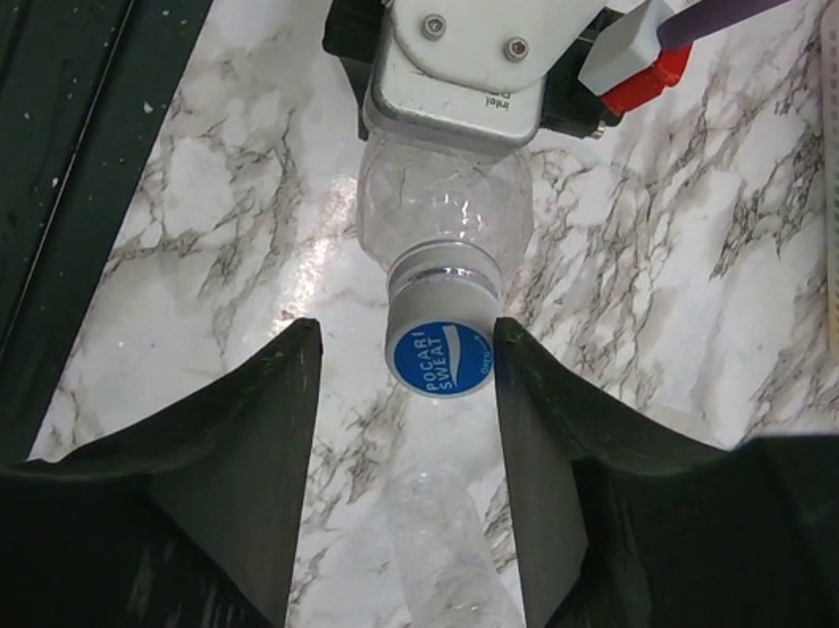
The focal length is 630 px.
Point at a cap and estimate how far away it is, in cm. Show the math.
Location: (446, 283)
Endpoints: (439, 397), (447, 244)
Span in the image = √((447 − 439)² + (397 − 244)²) = 153 px
Real span ≈ 4.0 cm
Distance = focal length × real span / span in the image = 630 × 4.0 / 153 = 16.5 cm
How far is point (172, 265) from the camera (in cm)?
36.7
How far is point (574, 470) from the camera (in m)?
0.06
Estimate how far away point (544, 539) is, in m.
0.09
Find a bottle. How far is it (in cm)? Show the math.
Location: (452, 589)
Endpoints: (400, 577), (485, 540)
Span in the image = √((485 − 400)² + (577 − 540)²) = 93 px
Real span ≈ 6.6 cm
Distance = focal length × real span / span in the image = 630 × 6.6 / 93 = 44.7 cm
